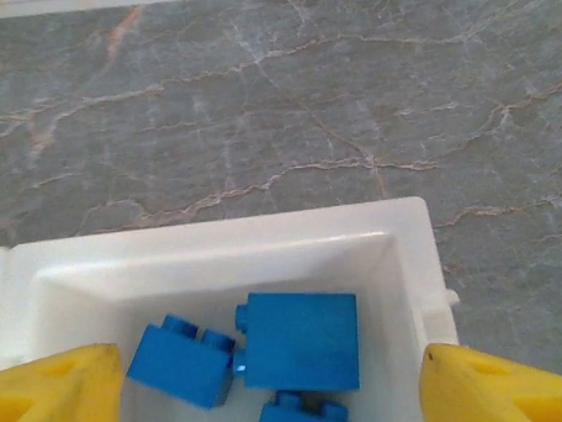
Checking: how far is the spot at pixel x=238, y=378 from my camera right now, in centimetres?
The depth is 19.5 cm.

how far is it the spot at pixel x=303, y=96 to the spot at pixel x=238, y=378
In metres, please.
I'd say 0.134 m.

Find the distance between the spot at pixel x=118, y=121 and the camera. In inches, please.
The camera is 9.5 in from the spot at pixel x=118, y=121.

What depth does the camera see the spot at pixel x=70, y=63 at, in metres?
Its depth is about 0.256 m.

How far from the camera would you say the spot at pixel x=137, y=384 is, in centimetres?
Roughly 19.7 cm from the viewpoint.

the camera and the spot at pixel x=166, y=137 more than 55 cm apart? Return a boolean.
false

